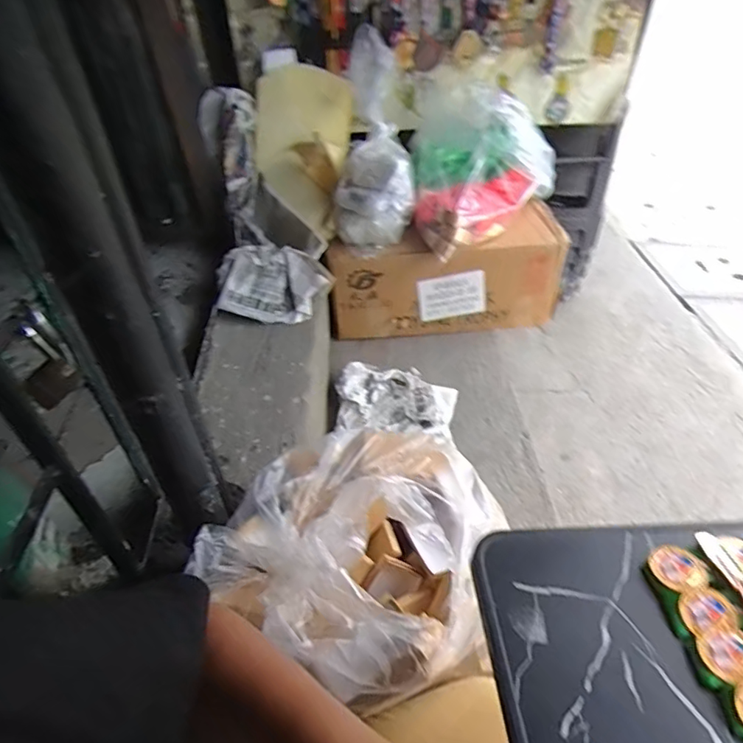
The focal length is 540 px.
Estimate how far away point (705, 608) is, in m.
0.39
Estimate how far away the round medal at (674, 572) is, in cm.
42.0
